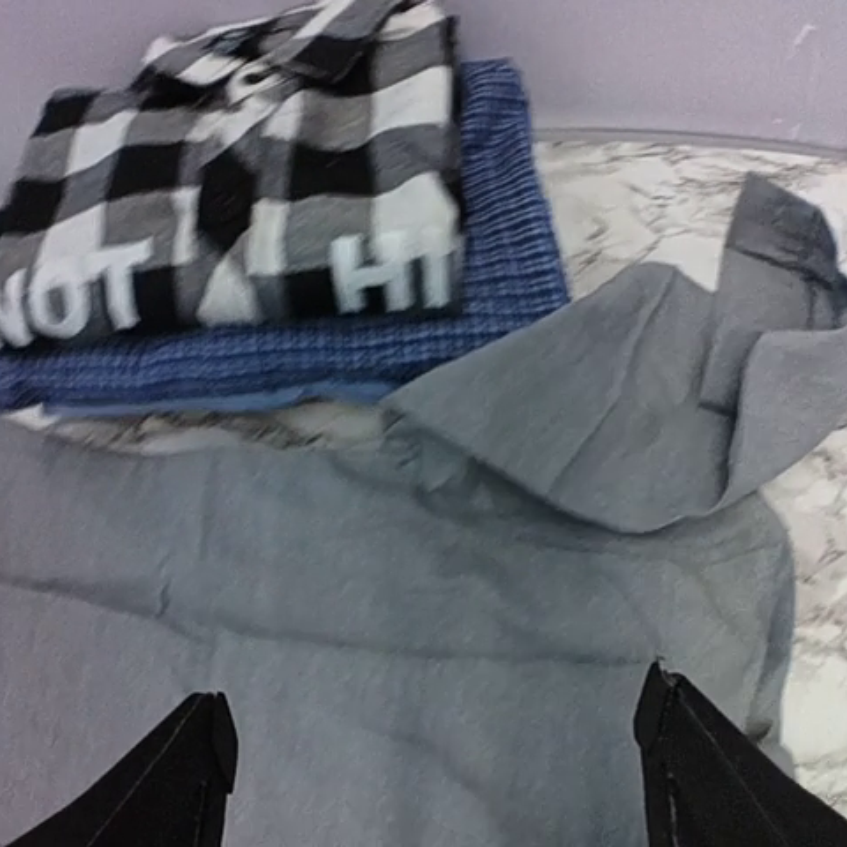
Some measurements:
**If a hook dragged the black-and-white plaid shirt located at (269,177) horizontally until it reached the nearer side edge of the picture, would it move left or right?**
Left

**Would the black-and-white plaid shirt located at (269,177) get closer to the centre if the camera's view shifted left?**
Yes

